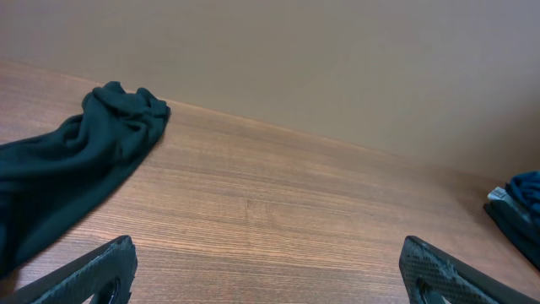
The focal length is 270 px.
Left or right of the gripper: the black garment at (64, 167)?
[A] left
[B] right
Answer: [A] left
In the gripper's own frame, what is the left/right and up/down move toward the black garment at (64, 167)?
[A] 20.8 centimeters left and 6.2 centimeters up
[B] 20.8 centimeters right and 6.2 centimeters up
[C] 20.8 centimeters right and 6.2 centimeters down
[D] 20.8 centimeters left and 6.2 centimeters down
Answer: [D] 20.8 centimeters left and 6.2 centimeters down
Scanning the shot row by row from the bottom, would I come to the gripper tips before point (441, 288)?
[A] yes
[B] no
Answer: [B] no
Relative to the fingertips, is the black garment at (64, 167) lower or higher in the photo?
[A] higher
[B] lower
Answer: [A] higher
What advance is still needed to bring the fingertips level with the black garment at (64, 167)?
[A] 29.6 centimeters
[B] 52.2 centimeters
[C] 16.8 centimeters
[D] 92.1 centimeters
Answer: [C] 16.8 centimeters
